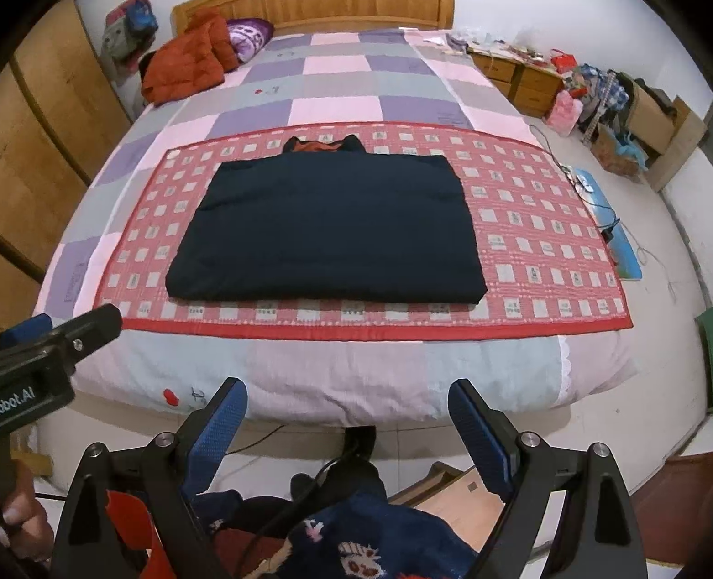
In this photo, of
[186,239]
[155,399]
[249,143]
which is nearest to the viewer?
[155,399]

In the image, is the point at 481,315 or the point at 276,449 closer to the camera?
the point at 481,315

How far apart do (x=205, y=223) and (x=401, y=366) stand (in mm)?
510

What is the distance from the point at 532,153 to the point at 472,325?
2.559ft

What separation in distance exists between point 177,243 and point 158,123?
3.237ft

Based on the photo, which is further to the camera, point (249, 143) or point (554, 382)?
point (249, 143)

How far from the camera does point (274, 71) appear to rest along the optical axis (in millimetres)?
1086

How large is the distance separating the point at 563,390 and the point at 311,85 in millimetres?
1377

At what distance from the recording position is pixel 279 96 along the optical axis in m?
0.94

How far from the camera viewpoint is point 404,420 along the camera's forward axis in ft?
1.48

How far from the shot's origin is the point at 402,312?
513 millimetres

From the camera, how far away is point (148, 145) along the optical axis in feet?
2.80

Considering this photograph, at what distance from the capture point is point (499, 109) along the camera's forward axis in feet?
3.06

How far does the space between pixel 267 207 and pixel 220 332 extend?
0.27m

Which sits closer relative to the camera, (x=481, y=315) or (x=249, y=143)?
(x=481, y=315)

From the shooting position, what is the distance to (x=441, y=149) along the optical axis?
29.52 inches

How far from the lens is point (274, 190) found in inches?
22.54

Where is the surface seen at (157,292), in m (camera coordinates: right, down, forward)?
(-0.450, 0.000, 0.517)

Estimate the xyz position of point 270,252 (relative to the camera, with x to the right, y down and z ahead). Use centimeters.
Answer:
(-16.0, -7.1, 50.4)

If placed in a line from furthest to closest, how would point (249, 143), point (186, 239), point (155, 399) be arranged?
point (249, 143) → point (186, 239) → point (155, 399)

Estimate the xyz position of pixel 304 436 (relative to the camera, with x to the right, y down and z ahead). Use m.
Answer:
(-0.176, 0.496, 0.839)

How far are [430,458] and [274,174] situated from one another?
95.0 cm

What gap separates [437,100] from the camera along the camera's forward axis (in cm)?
91.3
